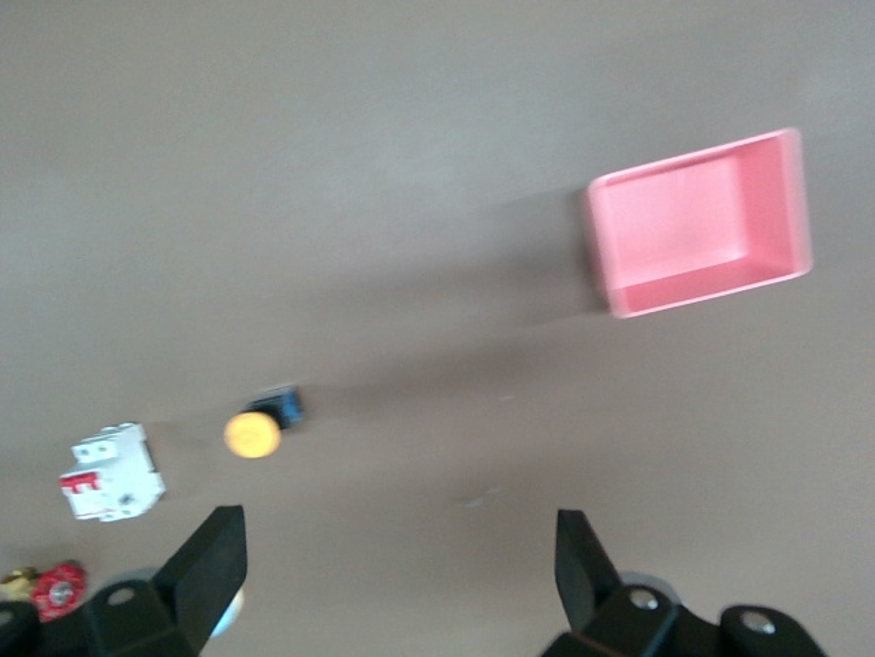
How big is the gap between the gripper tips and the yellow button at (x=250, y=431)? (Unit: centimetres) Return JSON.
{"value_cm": 29.3}
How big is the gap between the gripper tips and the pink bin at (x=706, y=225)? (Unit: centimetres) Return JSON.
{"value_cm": 40.8}
